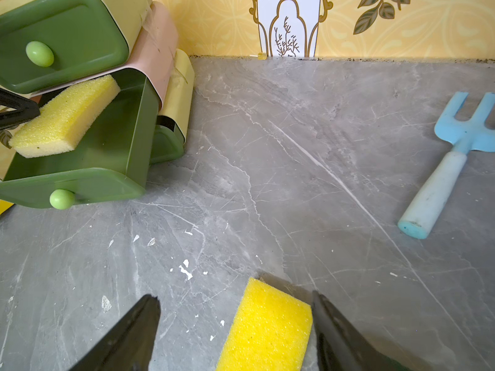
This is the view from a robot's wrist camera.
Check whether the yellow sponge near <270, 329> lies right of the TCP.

yes

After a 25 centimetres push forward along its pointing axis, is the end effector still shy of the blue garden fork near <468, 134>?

no

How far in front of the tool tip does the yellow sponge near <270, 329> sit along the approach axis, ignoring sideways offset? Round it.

roughly 6 centimetres

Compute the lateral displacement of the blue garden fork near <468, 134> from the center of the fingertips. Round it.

27 centimetres right

